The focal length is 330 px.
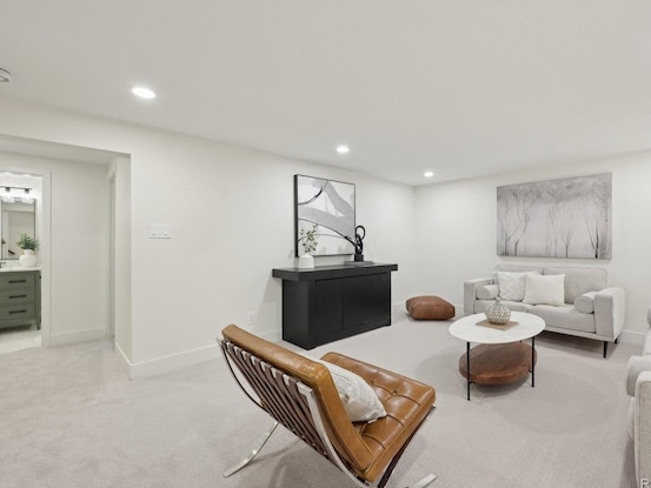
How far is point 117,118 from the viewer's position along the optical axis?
283 cm

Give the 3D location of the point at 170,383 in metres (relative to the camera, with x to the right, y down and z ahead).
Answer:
(-1.32, 1.20, 2.86)

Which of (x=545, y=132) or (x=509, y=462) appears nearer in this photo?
(x=509, y=462)

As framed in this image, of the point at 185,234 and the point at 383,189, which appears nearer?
the point at 185,234

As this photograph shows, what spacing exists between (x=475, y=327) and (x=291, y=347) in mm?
2008

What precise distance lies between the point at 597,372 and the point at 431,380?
1.53m

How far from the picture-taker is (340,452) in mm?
1258

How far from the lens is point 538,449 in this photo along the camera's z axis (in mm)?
1812

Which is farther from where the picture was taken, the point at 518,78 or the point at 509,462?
the point at 518,78

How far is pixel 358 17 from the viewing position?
1530mm

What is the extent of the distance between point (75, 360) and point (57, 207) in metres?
1.80

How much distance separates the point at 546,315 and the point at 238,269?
3529 millimetres

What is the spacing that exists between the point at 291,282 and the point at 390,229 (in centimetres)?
231

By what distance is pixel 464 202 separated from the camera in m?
5.26

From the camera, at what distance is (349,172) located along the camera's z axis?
189 inches

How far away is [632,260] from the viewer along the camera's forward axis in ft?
12.1

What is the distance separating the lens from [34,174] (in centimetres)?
389

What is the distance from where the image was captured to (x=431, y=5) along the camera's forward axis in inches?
56.5

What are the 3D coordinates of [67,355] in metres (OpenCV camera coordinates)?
(-2.75, 1.20, 3.62)

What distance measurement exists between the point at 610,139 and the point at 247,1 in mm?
3700

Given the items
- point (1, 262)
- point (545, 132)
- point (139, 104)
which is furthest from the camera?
point (1, 262)

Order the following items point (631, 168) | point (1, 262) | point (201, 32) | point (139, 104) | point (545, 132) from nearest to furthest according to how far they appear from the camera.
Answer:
point (201, 32), point (139, 104), point (545, 132), point (631, 168), point (1, 262)

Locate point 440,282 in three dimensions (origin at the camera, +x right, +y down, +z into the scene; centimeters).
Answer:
(202, 68, 558)
